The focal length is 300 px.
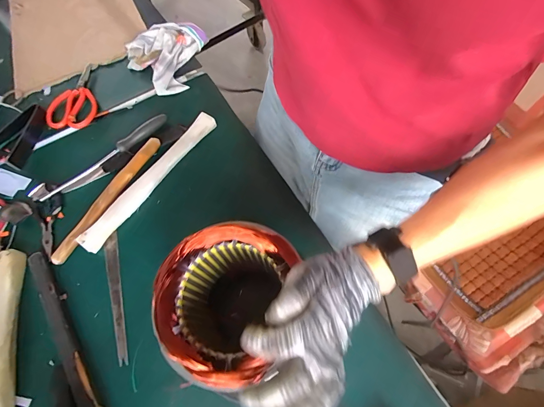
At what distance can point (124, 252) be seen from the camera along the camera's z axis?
0.467 metres

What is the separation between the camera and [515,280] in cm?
60.5

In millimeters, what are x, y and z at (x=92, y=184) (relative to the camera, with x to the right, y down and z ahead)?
(-307, -33, 513)

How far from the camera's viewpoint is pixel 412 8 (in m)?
0.188

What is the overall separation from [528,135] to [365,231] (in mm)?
264

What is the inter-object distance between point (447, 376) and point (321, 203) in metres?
0.894

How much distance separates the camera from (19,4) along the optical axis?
74.2 cm

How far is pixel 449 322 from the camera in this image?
1.997 ft

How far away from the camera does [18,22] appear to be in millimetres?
725

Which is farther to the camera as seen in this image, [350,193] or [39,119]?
[39,119]

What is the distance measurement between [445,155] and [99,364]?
503 millimetres

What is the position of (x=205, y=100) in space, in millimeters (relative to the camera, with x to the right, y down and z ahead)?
(-128, -198, 578)

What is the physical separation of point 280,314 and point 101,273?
0.349 m

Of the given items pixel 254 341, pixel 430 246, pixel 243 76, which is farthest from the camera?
pixel 243 76

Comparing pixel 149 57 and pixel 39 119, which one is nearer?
pixel 39 119

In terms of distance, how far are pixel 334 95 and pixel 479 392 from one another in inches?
43.25

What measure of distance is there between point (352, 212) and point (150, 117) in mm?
404

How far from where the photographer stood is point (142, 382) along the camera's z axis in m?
0.392

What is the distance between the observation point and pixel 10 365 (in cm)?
39.5

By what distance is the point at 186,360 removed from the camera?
0.835 ft

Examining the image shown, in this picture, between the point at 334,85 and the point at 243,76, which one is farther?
the point at 243,76

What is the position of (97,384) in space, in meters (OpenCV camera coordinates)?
(-0.225, 0.233, 0.388)

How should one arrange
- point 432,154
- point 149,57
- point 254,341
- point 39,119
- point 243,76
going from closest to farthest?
point 254,341, point 432,154, point 39,119, point 149,57, point 243,76
